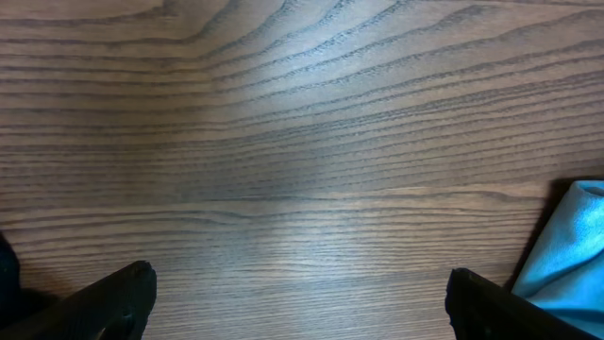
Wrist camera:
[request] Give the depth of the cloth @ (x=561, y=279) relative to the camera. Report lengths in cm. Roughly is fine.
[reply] 25
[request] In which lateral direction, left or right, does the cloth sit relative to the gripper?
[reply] right
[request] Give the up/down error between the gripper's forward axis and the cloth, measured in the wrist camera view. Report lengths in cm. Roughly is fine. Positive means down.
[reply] +12
